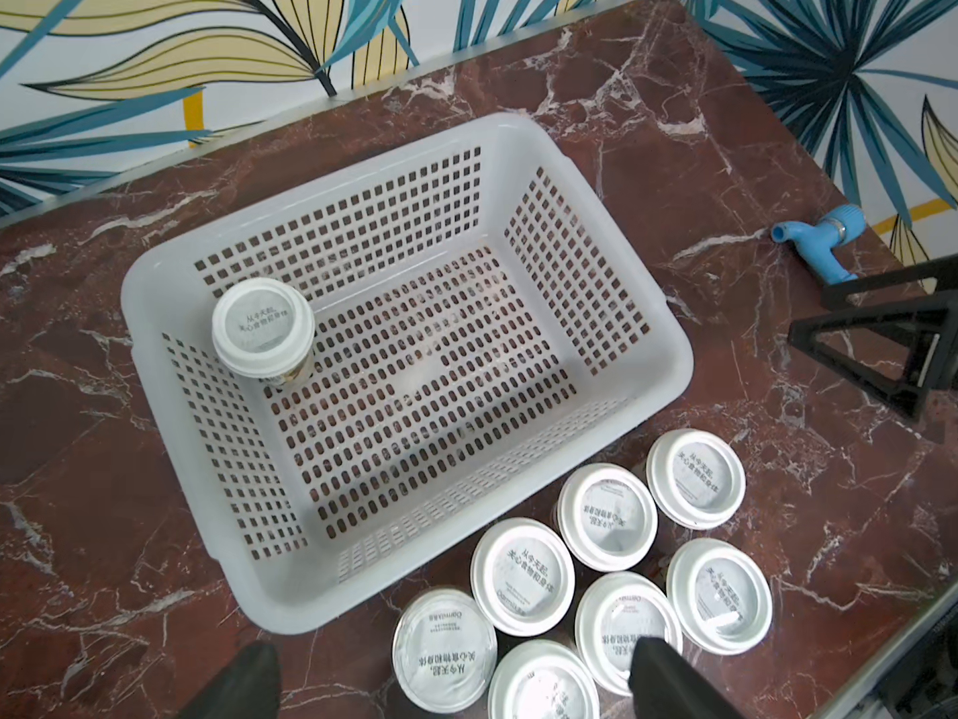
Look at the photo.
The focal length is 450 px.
**Question:** Tell me how wide the basket at x=242, y=565 is. Report lengths in m.
**Answer:** 0.356 m

